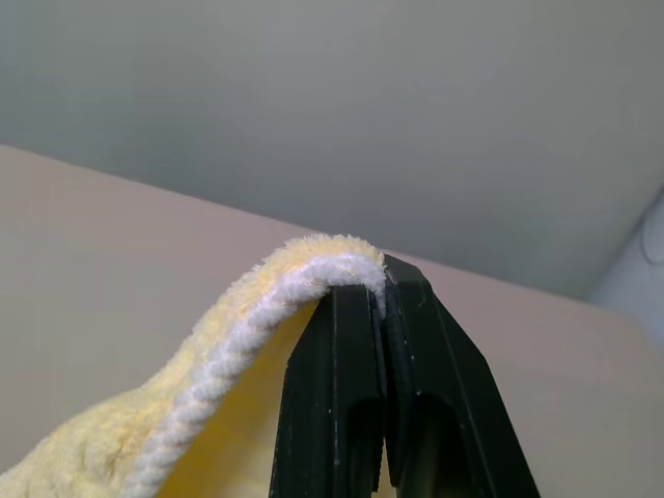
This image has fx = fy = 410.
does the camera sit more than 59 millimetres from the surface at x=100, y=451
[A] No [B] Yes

B

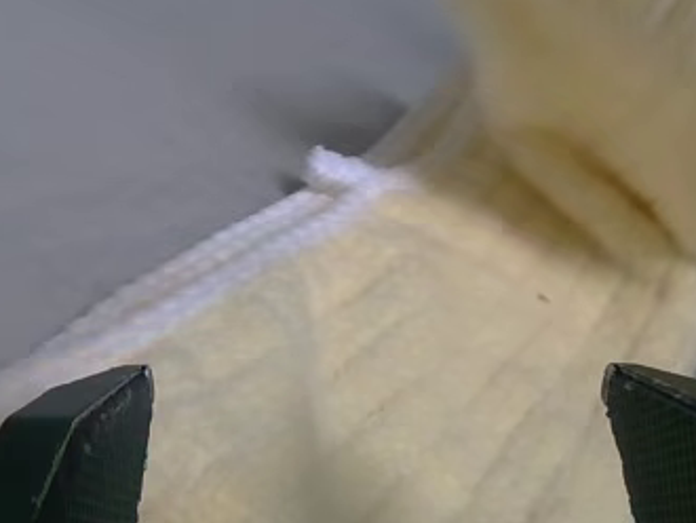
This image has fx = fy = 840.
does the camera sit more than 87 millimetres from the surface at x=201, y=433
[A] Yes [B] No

A

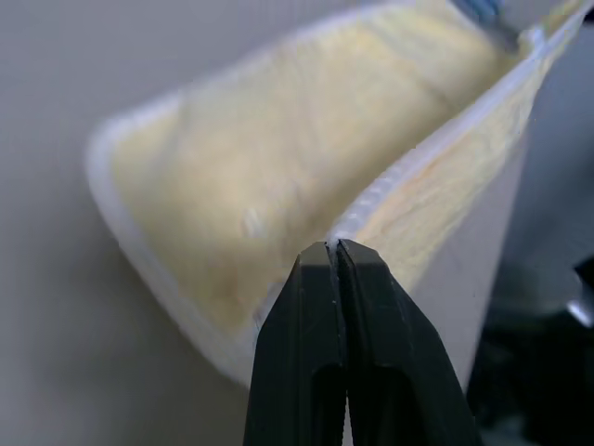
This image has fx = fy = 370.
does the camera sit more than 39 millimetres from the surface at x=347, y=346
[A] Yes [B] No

A

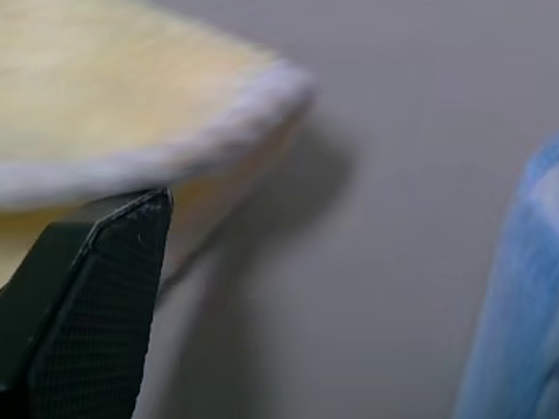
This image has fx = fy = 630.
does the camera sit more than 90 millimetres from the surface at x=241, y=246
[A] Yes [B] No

A

